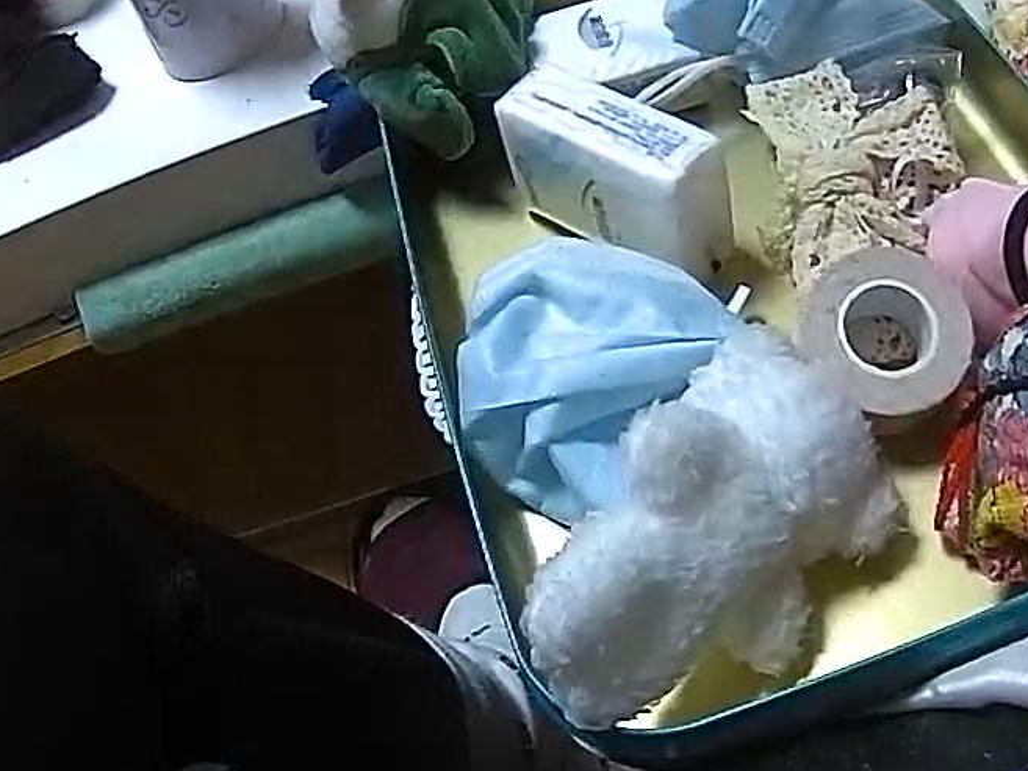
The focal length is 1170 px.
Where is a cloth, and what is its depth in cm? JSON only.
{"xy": [582, 335], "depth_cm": 30.9}
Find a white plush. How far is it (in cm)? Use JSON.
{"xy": [756, 477], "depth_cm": 26.9}
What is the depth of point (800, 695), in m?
0.26
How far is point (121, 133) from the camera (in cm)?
46.2
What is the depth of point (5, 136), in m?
0.47
